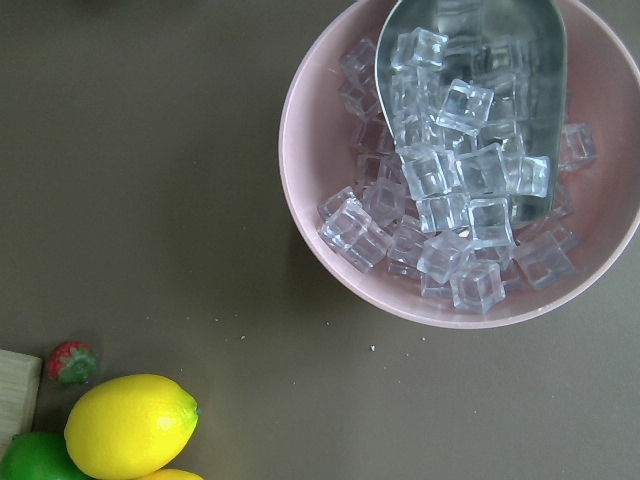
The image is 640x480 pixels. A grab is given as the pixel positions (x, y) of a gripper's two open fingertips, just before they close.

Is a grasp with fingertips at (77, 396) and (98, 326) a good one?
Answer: Yes

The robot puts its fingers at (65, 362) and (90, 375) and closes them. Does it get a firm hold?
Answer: No

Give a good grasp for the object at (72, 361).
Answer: [[73, 326], [90, 395]]

